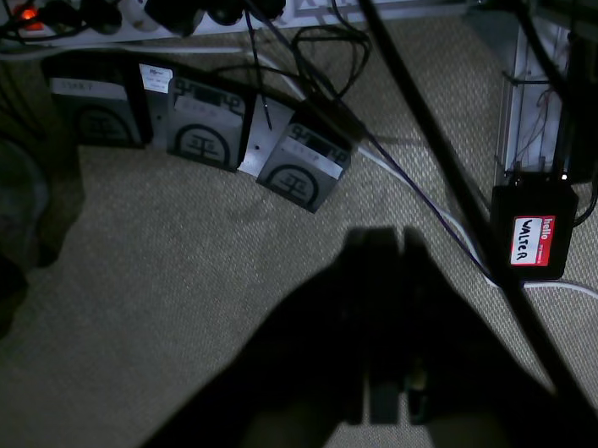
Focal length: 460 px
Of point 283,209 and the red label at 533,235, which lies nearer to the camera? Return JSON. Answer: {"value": "red label at 533,235"}
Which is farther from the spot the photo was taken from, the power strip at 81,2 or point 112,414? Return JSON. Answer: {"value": "point 112,414"}
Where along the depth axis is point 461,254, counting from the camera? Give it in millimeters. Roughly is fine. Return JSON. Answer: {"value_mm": 636}
